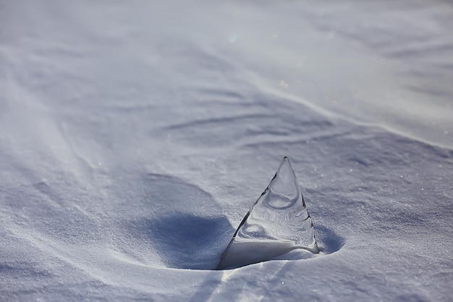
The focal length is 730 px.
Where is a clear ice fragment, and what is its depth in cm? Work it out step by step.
Pixel: (272, 224)
Edges: (226, 268), (299, 188)
Span in pixels = √((299 − 226)² + (268 − 188)²) = 108 px
Physical span ≈ 16.0 cm
Distance from the camera = focal length × physical span / span in pixels = 730 × 16.0 / 108 = 108.1 cm
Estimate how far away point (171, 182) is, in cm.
130.8
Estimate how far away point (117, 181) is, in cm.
131.0
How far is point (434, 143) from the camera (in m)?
1.387
